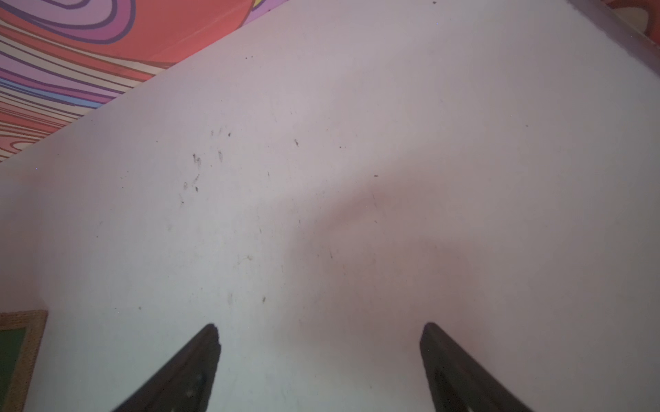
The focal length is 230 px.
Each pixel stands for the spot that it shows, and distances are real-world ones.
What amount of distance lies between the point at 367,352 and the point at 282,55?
0.843 feet

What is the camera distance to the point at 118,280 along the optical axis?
19.8 cm

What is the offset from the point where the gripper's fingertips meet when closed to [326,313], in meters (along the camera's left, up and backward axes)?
(-0.003, -0.010, -0.043)

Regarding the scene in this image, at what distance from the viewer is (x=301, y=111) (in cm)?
20.3

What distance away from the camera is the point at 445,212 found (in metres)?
0.138

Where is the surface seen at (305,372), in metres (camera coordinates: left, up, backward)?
(0.008, -0.088, -0.131)

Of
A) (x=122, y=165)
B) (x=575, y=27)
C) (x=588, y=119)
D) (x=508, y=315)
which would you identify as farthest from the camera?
(x=122, y=165)

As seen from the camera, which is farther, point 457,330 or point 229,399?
point 229,399

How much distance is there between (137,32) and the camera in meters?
0.288

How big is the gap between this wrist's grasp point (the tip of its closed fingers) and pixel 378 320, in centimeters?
4.7

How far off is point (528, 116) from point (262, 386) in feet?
0.731

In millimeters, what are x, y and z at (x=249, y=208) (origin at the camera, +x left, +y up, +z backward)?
(56, -2, -183)

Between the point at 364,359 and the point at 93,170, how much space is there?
344mm

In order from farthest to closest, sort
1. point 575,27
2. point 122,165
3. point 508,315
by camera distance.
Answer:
point 122,165
point 575,27
point 508,315

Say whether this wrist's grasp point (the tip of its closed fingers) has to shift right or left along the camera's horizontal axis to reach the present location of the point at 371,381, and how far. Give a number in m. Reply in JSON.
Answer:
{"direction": "right", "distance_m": 0.026}

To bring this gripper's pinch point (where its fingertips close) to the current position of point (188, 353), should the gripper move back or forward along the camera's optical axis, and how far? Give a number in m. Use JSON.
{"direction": "back", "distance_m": 0.019}

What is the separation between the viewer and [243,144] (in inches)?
8.27

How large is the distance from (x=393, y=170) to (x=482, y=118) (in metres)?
0.066

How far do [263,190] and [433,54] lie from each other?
0.168 meters

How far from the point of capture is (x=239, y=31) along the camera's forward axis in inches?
10.87

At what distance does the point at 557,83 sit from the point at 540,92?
1.1 cm

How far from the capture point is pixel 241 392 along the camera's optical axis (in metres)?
0.137

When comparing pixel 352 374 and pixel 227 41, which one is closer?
pixel 352 374

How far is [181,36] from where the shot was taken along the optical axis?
29.9cm

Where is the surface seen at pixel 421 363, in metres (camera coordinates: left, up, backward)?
(-0.051, -0.074, -0.117)

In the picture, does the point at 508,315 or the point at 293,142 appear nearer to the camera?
the point at 508,315

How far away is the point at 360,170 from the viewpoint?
16.5 centimetres
